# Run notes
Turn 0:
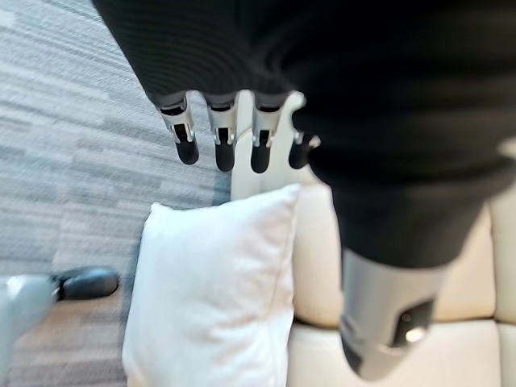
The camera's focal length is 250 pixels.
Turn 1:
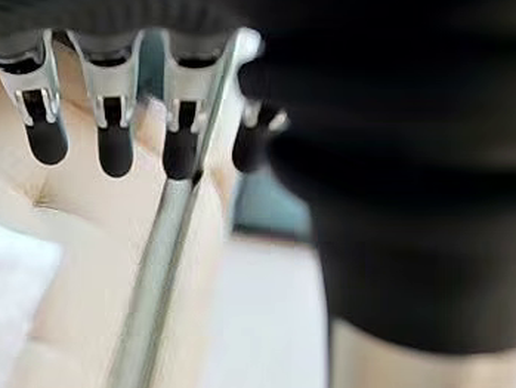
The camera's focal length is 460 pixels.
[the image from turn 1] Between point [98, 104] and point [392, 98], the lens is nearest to point [392, 98].
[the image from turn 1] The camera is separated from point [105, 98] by 151 millimetres.
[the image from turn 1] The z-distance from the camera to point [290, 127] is 63 millimetres.
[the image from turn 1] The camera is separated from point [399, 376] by 62 millimetres.
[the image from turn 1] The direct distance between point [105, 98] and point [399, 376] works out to 126 millimetres.
